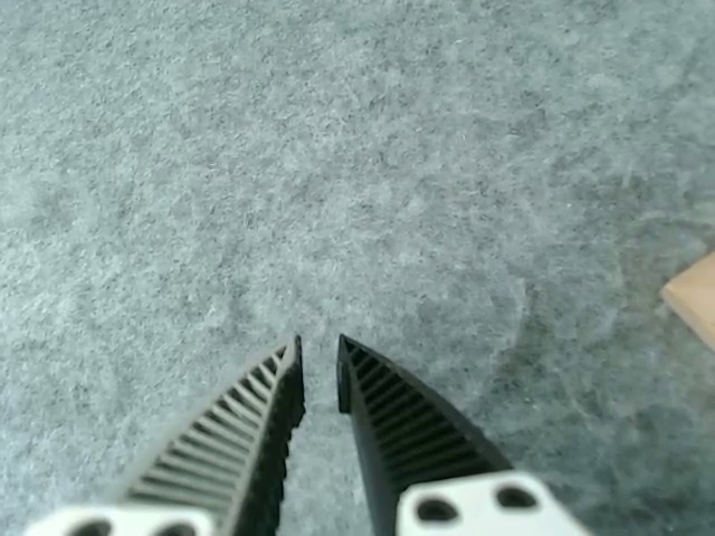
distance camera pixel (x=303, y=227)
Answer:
18.2 cm.
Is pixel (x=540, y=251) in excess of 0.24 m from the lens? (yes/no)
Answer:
No.
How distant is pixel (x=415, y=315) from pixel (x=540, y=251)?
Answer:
4.4 cm.
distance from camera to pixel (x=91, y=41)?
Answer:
24.0 cm.
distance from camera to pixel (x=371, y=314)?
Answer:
16.3 cm.
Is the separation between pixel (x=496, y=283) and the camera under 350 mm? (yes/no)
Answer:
Yes.
